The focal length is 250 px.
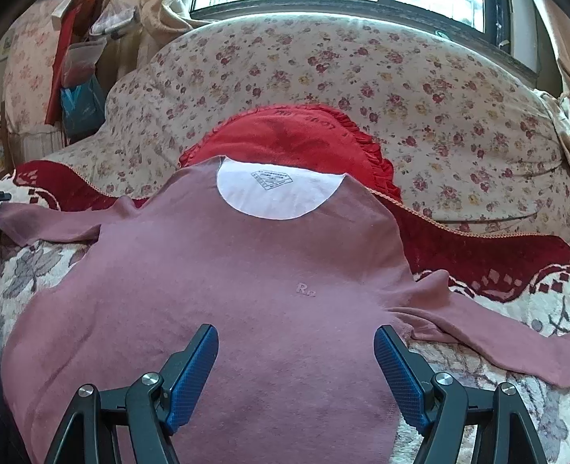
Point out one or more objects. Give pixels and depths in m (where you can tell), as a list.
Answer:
- red cushion [289, 137]: 0.374 m
- fleece blanket [529, 312]
- shirt [258, 300]: 0.224 m
- sofa [409, 100]: 0.424 m

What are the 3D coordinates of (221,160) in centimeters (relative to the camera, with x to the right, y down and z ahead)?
(-10.1, -11.4, 37.1)

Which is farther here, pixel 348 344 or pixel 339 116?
pixel 339 116

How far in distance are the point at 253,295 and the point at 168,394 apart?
0.554ft

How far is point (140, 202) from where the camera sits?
16.48 inches

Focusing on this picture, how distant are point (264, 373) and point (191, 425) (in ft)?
0.219

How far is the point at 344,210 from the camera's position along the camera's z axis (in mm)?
306

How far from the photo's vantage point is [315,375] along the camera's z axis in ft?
0.518

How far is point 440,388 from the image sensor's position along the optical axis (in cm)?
5.8

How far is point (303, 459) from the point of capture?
10.2 centimetres

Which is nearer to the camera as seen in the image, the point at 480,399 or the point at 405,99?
the point at 480,399

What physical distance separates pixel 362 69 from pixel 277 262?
18.16 inches

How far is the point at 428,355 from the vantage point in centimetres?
17.9

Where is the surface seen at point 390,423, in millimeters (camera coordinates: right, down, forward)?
(75, 131, 122)

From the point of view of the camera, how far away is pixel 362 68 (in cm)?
43.6

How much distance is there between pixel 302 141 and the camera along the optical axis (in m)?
0.370

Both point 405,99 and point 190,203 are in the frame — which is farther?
point 405,99

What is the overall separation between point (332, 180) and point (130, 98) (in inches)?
30.03
